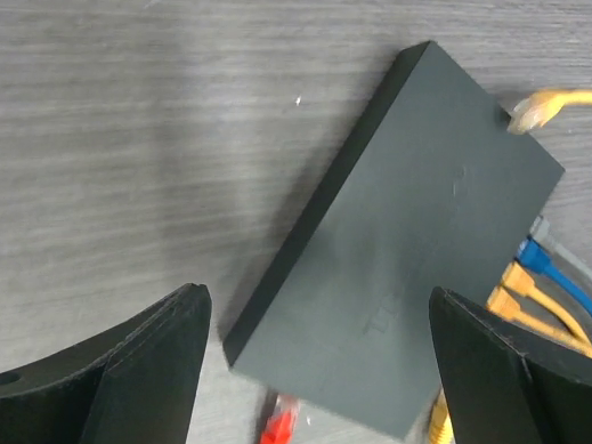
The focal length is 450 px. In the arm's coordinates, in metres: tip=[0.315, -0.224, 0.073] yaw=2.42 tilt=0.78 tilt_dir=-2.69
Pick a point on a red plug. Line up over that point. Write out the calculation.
Red plug: pixel (276, 436)
Spot straight below the gripper: (290, 274)
Offset right in the picture ≈ -0.003 m
Offset up in the picture ≈ -0.080 m
Picture right, in the arm's axes = (cos(yaw), sin(yaw)) = (cos(2.42), sin(2.42)) = (-0.751, 0.661)
Picture up, in the arm's axes = (-sin(yaw), cos(yaw)) = (-0.661, -0.751)
Move = offset right × picture right + offset up × picture up = -0.003 × (-0.751, 0.661) + (-0.080) × (-0.661, -0.751) = (0.055, 0.058) m
New position = tip + move = (0.315, -0.224) + (0.055, 0.058) = (0.370, -0.166) m
Length of the move = √(0.055² + 0.058²) = 0.080 m
Lined up before the move (within 0.02 m)? 0.080 ≥ 0.02, so no
